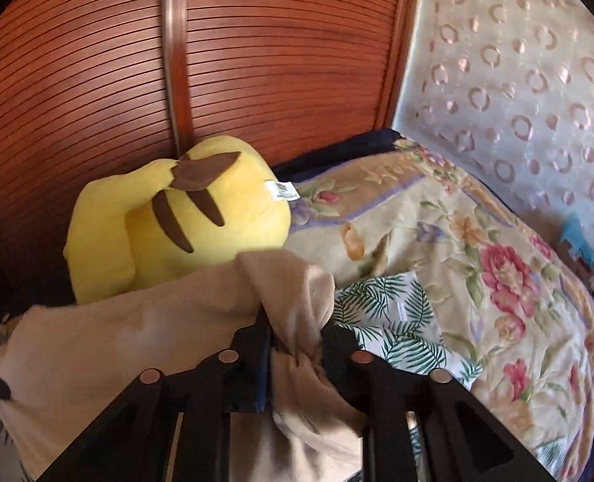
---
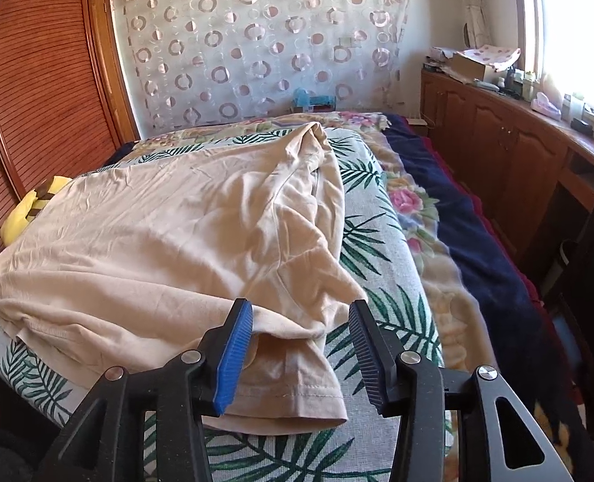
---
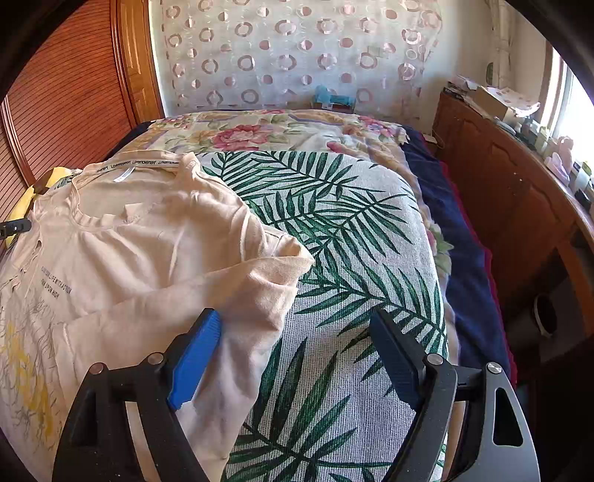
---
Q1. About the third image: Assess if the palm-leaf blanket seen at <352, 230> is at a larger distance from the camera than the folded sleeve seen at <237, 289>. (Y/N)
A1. Y

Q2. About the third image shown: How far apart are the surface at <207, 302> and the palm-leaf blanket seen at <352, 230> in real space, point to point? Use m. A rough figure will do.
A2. 0.10 metres or so.

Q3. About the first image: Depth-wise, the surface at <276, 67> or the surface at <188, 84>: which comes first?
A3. The surface at <188, 84> is closer.

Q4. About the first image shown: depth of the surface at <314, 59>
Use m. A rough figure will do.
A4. Around 0.60 metres.

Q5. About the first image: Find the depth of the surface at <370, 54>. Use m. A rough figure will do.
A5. Its depth is about 0.72 metres.

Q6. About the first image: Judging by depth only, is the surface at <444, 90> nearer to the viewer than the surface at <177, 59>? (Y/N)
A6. N

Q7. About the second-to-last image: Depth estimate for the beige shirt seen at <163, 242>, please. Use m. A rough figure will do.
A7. Looks like 0.24 metres.

